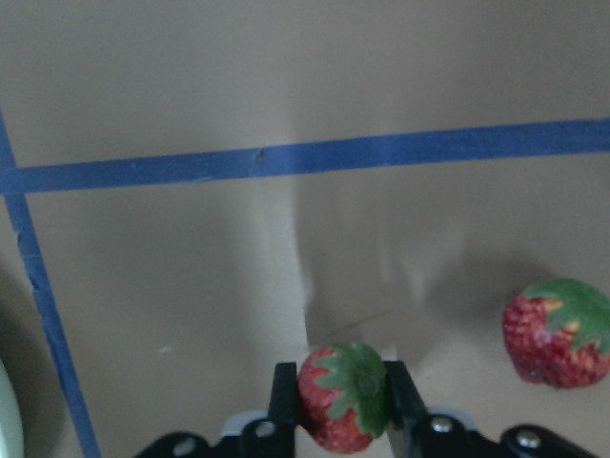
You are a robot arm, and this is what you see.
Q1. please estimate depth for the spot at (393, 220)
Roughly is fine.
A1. ~0.15 m

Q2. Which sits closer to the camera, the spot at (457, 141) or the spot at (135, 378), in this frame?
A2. The spot at (457, 141)

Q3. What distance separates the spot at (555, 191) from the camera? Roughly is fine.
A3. ~0.13 m

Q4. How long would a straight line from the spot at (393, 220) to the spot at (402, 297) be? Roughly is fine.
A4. ~0.03 m

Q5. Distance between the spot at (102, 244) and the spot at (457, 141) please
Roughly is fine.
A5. ~0.13 m

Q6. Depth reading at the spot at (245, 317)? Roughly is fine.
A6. ~0.17 m

